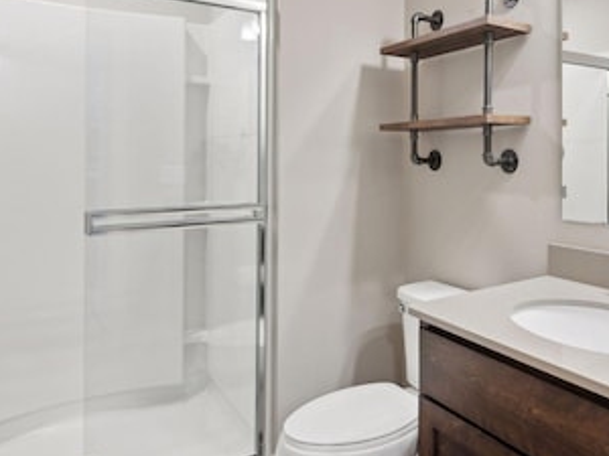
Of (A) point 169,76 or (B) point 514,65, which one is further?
(A) point 169,76

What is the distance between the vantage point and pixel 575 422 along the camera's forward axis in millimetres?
869

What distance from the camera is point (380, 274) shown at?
220 centimetres

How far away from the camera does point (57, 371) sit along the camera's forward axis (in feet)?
8.12

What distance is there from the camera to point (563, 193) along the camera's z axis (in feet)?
4.79

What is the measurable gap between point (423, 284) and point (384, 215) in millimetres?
350

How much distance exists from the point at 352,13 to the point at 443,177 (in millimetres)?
759

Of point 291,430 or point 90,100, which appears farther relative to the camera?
point 90,100

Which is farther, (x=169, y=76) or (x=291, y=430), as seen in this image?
(x=169, y=76)

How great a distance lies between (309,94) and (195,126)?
467 millimetres

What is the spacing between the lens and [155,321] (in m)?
2.37

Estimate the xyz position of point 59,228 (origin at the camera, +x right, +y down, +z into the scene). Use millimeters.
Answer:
(-973, -22, 2390)

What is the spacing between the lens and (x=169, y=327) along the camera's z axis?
2406mm

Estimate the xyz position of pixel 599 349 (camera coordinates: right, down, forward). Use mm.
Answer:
(717, 295, 1193)

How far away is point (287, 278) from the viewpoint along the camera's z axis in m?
2.05

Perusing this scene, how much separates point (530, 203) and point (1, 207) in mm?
2045

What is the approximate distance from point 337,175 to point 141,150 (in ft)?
2.41

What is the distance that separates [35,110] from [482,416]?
6.80 feet

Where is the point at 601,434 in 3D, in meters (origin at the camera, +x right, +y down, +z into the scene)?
(0.49, 0.34, 0.82)

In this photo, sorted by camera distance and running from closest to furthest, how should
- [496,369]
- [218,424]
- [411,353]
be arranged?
[496,369]
[411,353]
[218,424]

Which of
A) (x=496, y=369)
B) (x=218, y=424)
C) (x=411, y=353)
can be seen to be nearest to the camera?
(x=496, y=369)

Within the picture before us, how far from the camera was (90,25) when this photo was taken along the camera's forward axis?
1946mm

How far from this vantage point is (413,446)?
5.25 feet
